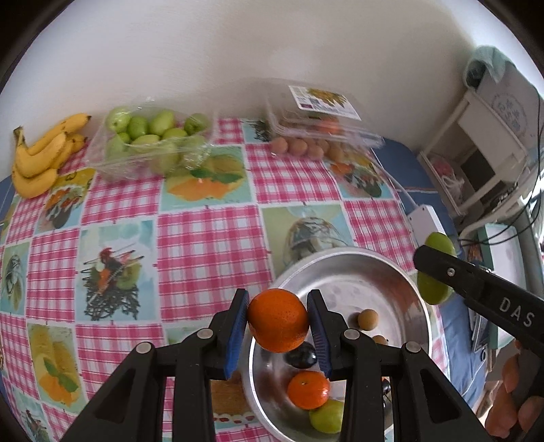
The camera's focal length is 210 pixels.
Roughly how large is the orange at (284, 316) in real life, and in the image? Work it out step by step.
Actual size ≈ 3.2 cm
Opposite edges: (252, 334), (304, 306)
Apparent size = √((304 − 252)² + (334 − 306)²) = 59 px
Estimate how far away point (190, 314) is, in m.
0.19
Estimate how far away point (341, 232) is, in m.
0.27
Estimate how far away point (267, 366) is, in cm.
17.9
